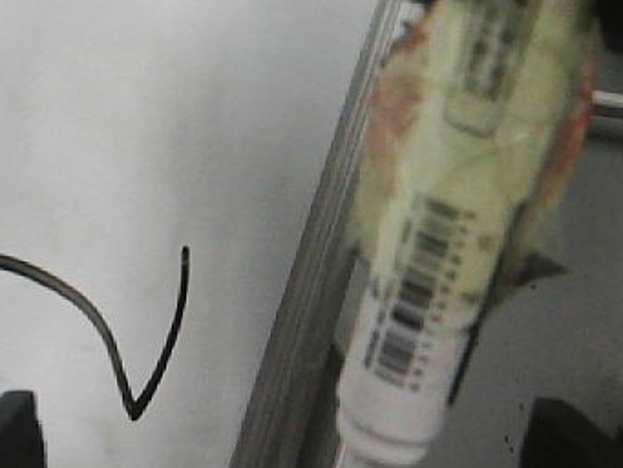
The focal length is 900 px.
Compare the depth of the spot at (605, 220) and the spot at (315, 59); which is closer to the camera? The nearer one is the spot at (315, 59).
The spot at (79, 306) closer than 45 centimeters to the lens? Write 1 for yes and 0 for no. 1
the depth at the spot at (145, 150)? I'd estimate 23.6 centimeters.
does the spot at (192, 156) sit closer to the lens than the spot at (567, 85) does
Write 1 for yes and 0 for no. 0
